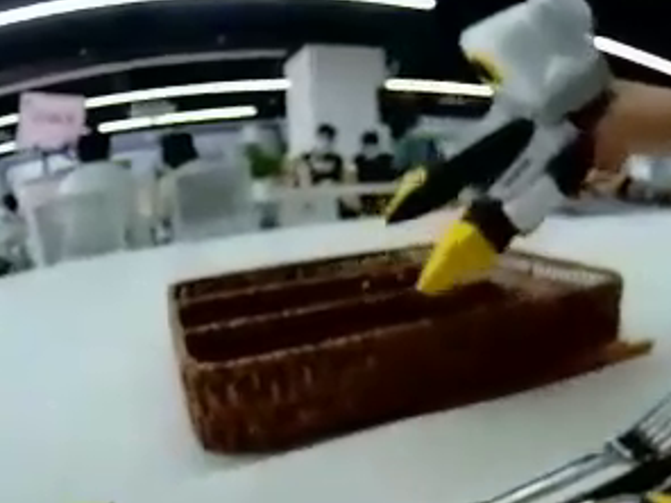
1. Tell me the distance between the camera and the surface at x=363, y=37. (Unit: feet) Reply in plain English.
As far as I can tell, the surface at x=363, y=37 is 13.5 feet from the camera.
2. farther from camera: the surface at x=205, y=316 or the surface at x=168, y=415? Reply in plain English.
When the surface at x=205, y=316 and the surface at x=168, y=415 are compared by camera distance, the farther is the surface at x=205, y=316.
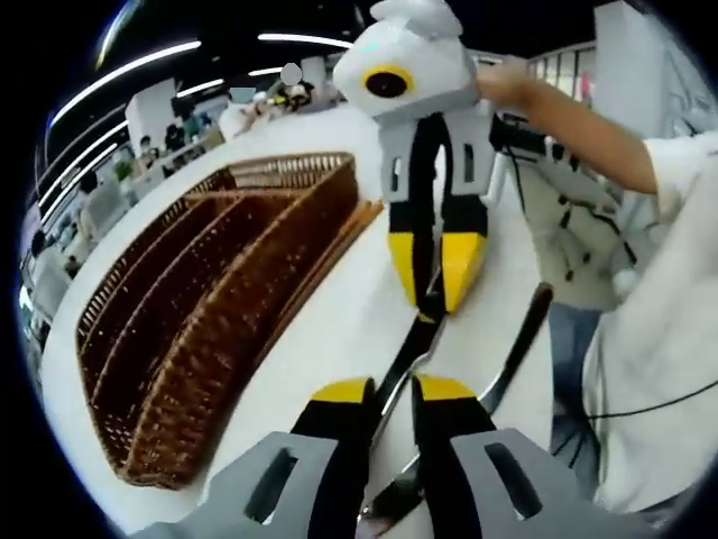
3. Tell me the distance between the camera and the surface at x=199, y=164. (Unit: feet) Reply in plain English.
As far as I can tell, the surface at x=199, y=164 is 2.0 feet from the camera.
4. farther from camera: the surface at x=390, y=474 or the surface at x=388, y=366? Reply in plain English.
When the surface at x=390, y=474 and the surface at x=388, y=366 are compared by camera distance, the farther is the surface at x=388, y=366.
